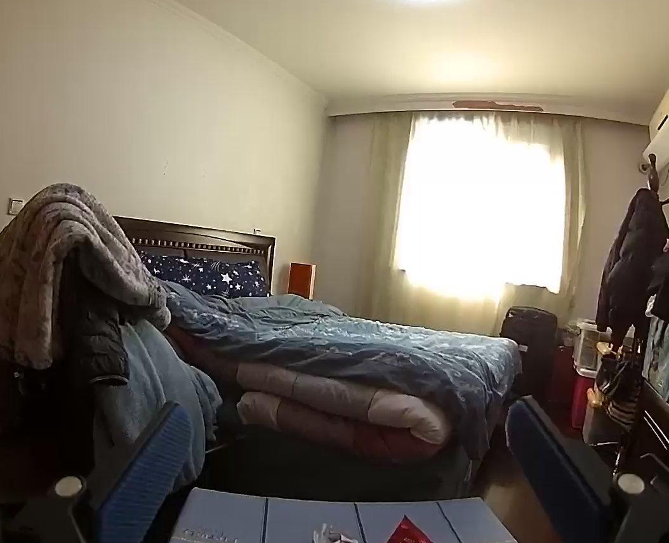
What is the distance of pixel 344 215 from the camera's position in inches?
151.32

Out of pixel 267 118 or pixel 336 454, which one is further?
pixel 267 118

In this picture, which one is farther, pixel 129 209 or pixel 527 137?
pixel 527 137

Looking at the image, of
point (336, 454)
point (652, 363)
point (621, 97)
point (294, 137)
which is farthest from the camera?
point (294, 137)

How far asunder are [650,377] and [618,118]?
2551 mm

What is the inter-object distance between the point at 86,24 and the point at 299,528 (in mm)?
2596

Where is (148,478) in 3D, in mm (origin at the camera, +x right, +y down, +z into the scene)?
(-48, 52, 81)

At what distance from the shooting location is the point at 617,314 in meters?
1.498

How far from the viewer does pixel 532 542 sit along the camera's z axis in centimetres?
107.3

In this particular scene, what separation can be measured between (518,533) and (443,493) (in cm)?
81.0

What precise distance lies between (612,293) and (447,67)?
7.281ft

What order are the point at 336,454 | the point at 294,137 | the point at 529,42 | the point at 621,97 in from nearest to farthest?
1. the point at 336,454
2. the point at 529,42
3. the point at 621,97
4. the point at 294,137

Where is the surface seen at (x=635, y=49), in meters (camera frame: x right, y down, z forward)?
(1.915, -1.490, 1.643)

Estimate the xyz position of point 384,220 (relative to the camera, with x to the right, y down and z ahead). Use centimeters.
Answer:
(47.4, -48.4, 364.6)

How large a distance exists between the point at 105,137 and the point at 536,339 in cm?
327.9

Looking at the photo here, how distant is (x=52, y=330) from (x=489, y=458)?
6.675 feet

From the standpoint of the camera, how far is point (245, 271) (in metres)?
2.724

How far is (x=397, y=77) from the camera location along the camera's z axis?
10.320ft

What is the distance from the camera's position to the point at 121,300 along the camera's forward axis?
0.748 meters

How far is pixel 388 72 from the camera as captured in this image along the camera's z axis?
120.87 inches

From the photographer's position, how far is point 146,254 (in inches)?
83.78

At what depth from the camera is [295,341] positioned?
3.340 feet

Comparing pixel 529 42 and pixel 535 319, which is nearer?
pixel 529 42
